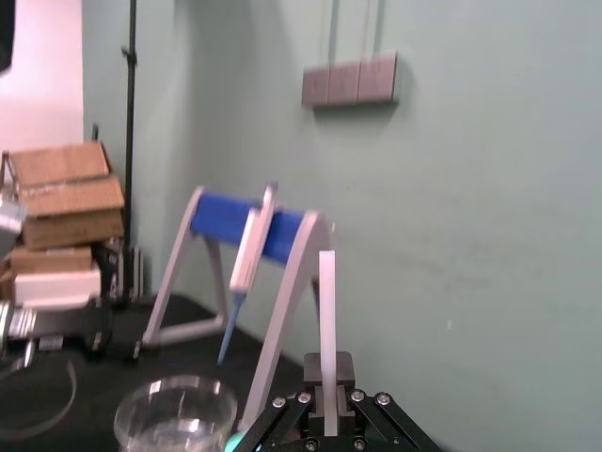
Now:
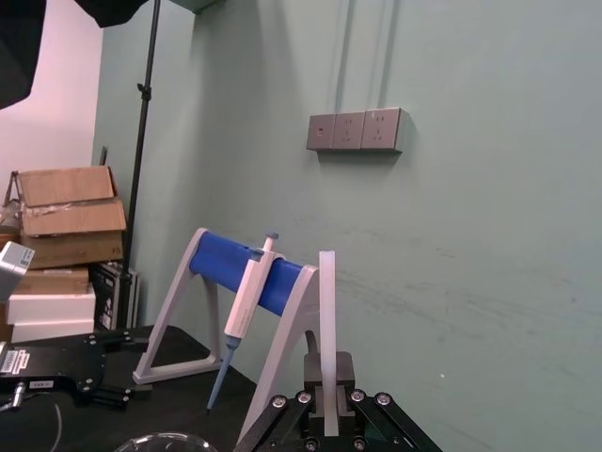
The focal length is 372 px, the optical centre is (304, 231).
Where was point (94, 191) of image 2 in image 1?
[88, 168]
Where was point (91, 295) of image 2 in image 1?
[96, 272]
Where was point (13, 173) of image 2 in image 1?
[4, 155]
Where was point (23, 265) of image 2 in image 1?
[17, 218]
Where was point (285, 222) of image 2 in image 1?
[284, 184]
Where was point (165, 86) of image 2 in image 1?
[151, 53]
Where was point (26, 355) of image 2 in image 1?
[33, 315]
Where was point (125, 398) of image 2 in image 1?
[135, 356]
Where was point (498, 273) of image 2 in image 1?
[501, 217]
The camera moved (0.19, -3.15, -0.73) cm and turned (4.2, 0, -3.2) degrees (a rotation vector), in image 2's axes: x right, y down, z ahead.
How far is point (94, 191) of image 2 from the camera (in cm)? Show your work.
Same point in image 1: (88, 168)
Lens distortion: small
Corrected for the turn = (88, 168) rotated by (-4.2, 0, 3.2) degrees = (93, 184)
Disparity in y = 184 − 191 = -7 px, too small to triangulate
Depth by eye ≈ 168.5 cm
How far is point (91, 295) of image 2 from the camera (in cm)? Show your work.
Same point in image 1: (96, 272)
Lens distortion: small
Corrected for the turn = (96, 272) rotated by (-4.2, 0, 3.2) degrees = (91, 288)
Disparity in y = 288 − 295 = -7 px, too small to triangulate
Depth by eye ≈ 163.4 cm
